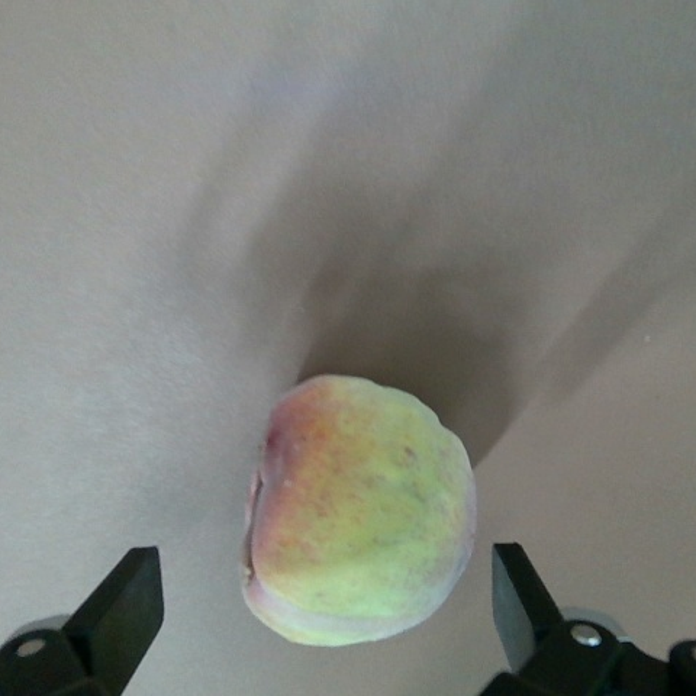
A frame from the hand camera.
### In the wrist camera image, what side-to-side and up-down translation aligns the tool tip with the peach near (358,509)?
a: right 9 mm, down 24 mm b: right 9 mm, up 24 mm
b: right 9 mm, up 24 mm

